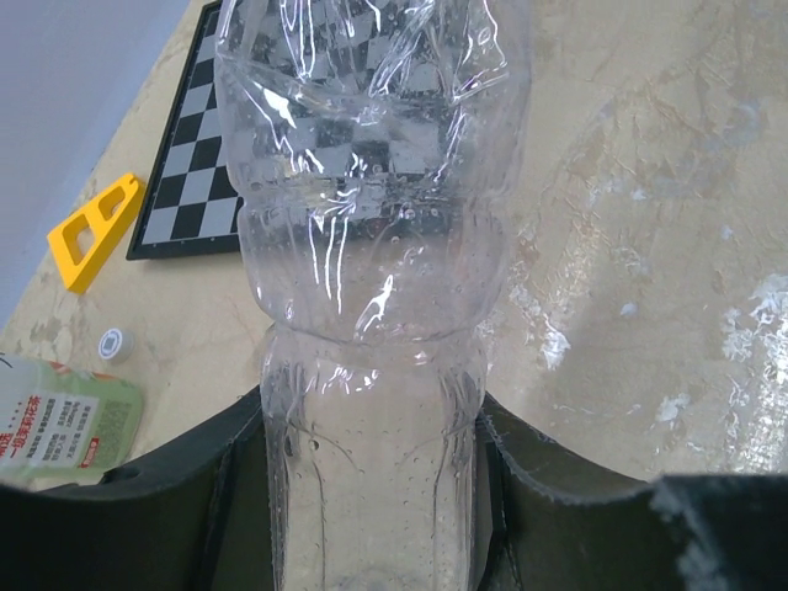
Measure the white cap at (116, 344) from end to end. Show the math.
Actual size ≈ 2.8 cm
Edge pixels: (111, 361), (121, 330)
Apparent size = √((121 − 111)² + (361 − 330)²) = 33 px
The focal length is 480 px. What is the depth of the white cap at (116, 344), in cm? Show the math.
Distance = focal length × actual size ÷ apparent size = 480 × 2.8 ÷ 33 = 40.7 cm
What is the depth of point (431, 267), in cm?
8.3
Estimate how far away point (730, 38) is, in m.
0.313
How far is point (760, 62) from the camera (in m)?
0.301
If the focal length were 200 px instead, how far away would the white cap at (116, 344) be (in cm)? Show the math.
Distance = focal length × actual size ÷ apparent size = 200 × 2.8 ÷ 33 = 17.0 cm
